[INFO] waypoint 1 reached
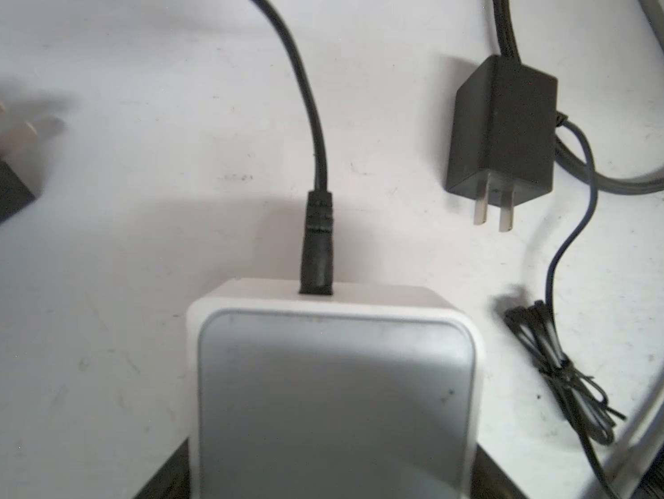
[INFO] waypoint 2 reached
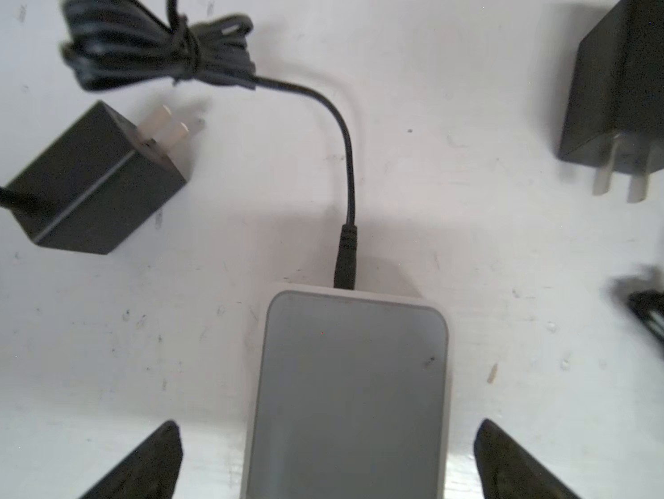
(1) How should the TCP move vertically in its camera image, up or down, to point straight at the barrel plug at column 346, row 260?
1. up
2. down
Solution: 1
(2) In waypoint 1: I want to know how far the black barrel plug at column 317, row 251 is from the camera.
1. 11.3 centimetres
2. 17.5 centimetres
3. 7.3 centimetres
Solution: 3
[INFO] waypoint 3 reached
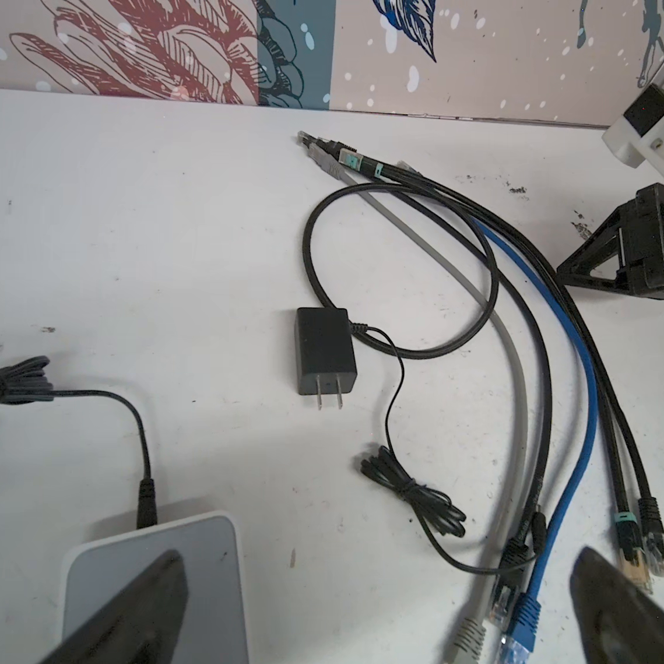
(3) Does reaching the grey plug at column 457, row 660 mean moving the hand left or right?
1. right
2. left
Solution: 1
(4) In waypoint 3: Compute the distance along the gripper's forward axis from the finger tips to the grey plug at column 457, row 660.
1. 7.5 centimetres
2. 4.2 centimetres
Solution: 2
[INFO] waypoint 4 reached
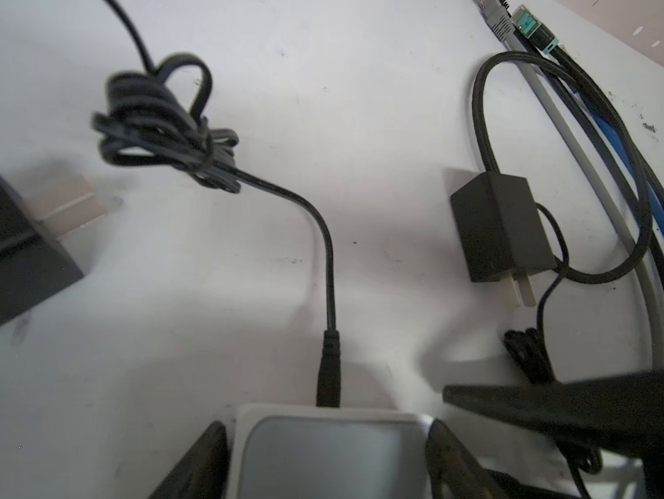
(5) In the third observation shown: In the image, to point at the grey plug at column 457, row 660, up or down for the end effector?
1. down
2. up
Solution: 1
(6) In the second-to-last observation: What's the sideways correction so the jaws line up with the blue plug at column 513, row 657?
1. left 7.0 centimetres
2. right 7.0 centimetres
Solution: 2
